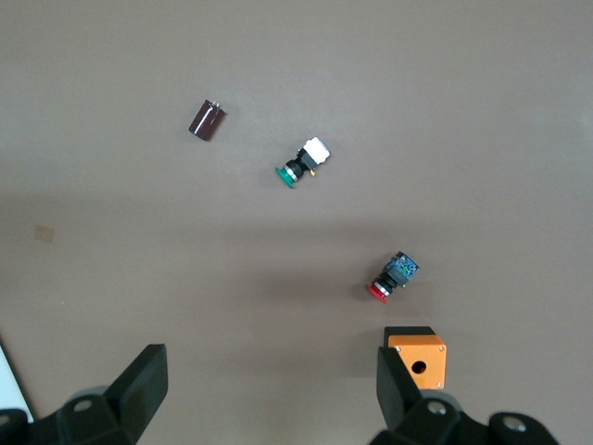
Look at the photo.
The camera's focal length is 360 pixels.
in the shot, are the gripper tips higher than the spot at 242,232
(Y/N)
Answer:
N
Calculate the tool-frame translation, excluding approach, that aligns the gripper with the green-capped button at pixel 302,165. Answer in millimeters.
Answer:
20 millimeters right, 102 millimeters up
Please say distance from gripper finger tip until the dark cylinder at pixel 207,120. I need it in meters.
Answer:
0.419 meters
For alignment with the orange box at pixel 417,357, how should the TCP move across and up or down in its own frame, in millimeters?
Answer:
187 millimeters right, 175 millimeters down
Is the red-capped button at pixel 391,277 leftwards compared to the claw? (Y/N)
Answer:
N
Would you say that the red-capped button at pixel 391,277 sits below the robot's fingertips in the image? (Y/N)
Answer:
N
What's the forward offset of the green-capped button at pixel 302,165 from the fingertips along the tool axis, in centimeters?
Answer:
36.8 centimeters
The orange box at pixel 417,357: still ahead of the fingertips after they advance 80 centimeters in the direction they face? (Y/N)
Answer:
N
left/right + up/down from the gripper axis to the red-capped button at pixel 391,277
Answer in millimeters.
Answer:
154 millimeters right, 65 millimeters down
